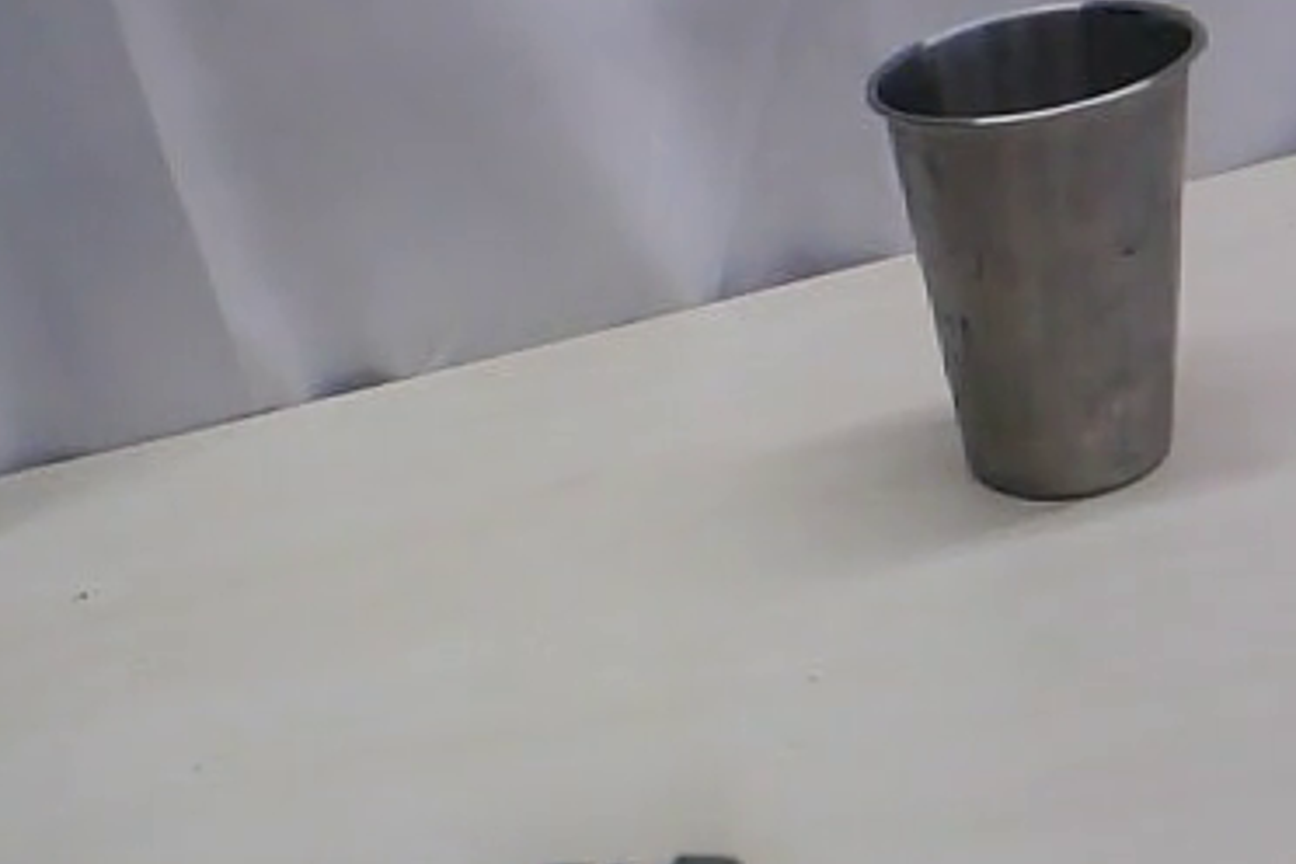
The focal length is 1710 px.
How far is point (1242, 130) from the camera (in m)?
0.69
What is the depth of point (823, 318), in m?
0.66
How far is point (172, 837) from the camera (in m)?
0.47
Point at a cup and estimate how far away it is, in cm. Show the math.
Location: (1050, 242)
Edge pixels: (1036, 12), (1036, 499)
Span in the image = 499 - 12 = 487 px
Physical span: about 14.3 cm
Distance = focal length * physical span / span in the image = 1710 * 14.3 / 487 = 50.2 cm
